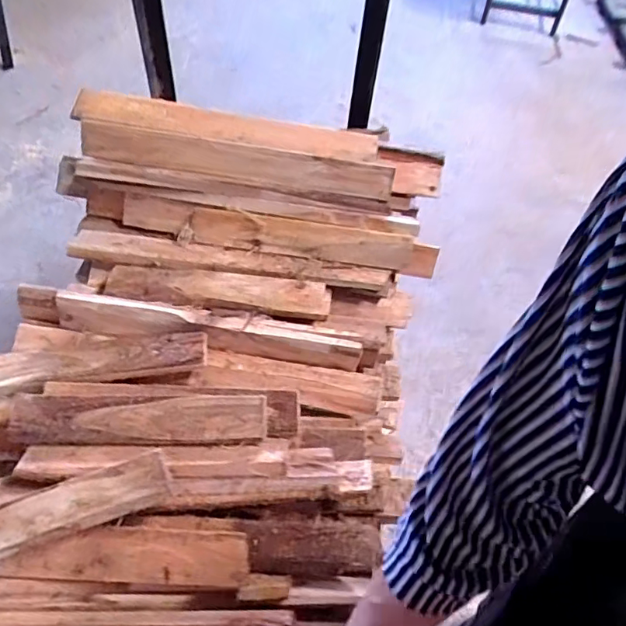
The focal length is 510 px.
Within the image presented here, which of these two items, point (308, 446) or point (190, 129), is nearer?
point (308, 446)

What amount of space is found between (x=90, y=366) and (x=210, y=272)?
0.212 meters

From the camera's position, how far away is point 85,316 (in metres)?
0.693

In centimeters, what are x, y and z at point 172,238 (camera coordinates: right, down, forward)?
(-22.6, -12.0, 83.0)

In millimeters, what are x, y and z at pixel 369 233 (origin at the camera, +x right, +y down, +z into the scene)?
(88, -124, 801)

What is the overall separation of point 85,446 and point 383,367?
0.423 metres

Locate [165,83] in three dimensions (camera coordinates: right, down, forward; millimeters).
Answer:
(-302, -470, 1053)

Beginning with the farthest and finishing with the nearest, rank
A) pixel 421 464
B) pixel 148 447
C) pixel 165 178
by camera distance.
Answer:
pixel 421 464, pixel 165 178, pixel 148 447

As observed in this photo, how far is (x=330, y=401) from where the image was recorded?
686 mm

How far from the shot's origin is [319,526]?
608 millimetres

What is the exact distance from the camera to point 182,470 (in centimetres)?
58.1

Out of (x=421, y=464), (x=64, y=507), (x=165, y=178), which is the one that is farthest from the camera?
(x=421, y=464)

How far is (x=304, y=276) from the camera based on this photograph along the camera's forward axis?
77.0 centimetres

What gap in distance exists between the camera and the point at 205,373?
0.691m

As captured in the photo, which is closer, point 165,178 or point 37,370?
point 37,370

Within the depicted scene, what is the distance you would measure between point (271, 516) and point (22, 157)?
1952mm

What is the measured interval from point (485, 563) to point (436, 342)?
101.7 centimetres

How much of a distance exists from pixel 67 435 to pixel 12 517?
99mm

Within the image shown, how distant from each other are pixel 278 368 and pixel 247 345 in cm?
5.6

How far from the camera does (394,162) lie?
853mm

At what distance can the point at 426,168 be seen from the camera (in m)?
0.870

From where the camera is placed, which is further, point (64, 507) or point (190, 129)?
point (190, 129)

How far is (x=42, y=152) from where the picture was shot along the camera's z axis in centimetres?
198.3
